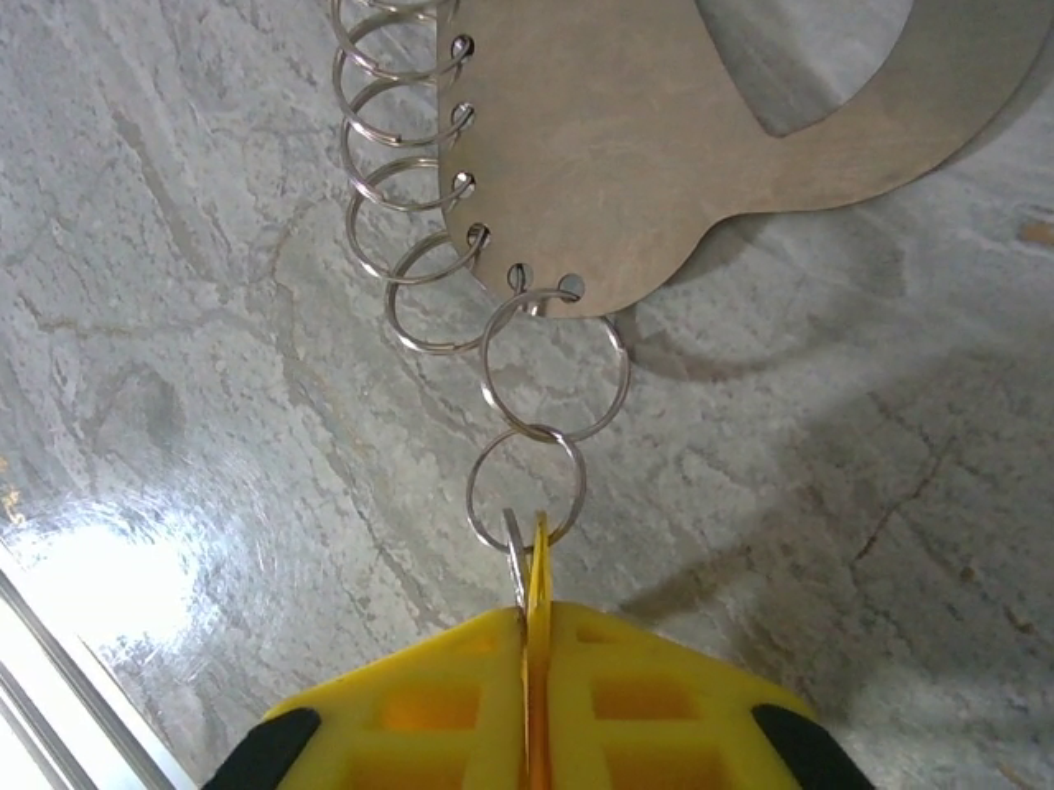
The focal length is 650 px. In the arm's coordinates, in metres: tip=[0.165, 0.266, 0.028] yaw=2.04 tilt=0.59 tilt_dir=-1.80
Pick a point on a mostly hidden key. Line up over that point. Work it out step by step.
Mostly hidden key: at (537, 568)
Spot straight below the gripper: (574, 604)
Error right in the picture ≈ 0.002 m
Error up in the picture ≈ 0.013 m
Picture right, in the arm's axes = (cos(yaw), sin(yaw)) = (cos(2.04), sin(2.04)) = (-0.452, 0.892)
Picture up, in the arm's axes = (-sin(yaw), cos(yaw)) = (-0.892, -0.452)
Move = error right × picture right + error up × picture up = 0.002 × (-0.452, 0.892) + 0.013 × (-0.892, -0.452) = (-0.013, -0.004) m
Goal = tip + move = (0.165, 0.266) + (-0.013, -0.004) = (0.152, 0.262) m
Length of the move = √((-0.013)² + (-0.004)²) = 0.014 m
Already lined up (within 0.02 m)? 0.014 < 0.02, so yes
